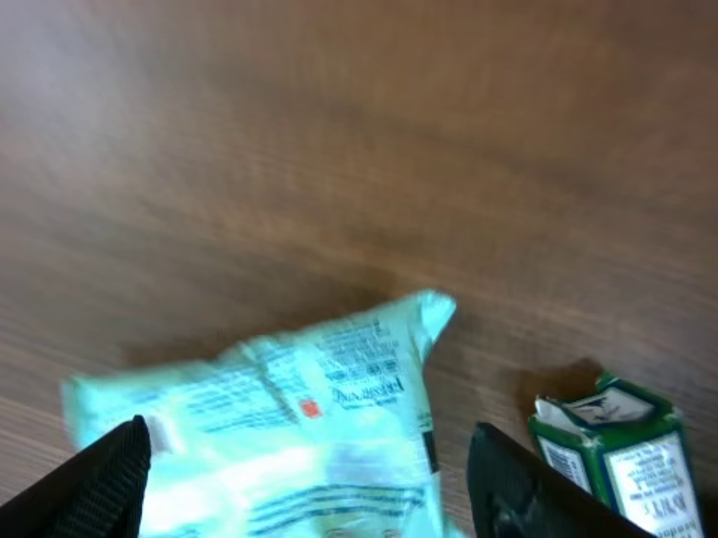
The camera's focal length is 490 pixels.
How much deeper does the point at (554, 281) sit in the image than the small green-and-white carton at (614, 449) in centimetres? 2.3
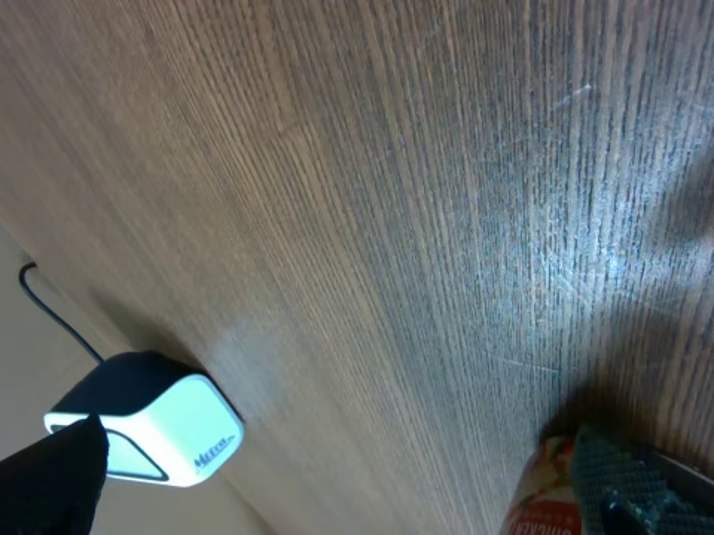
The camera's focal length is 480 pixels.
How much deeper does the scanner at (149, 424) sit in the image than the jar at (554, 492) in centimetres? 17.4
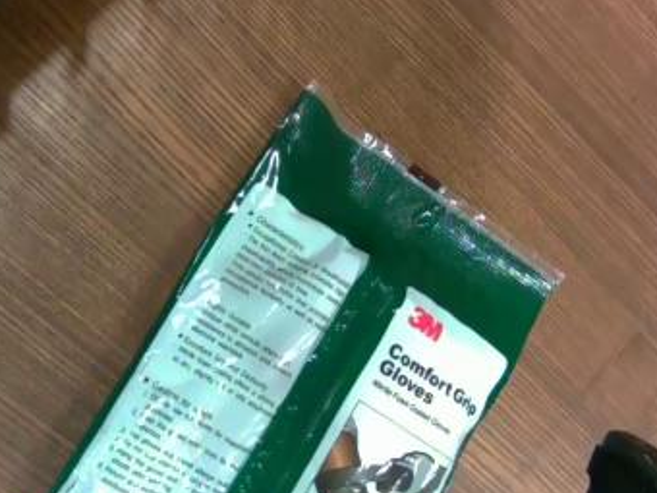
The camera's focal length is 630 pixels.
How much deeper does the point at (625, 383) sit in the image than the point at (190, 18) in centimetres? 6.3
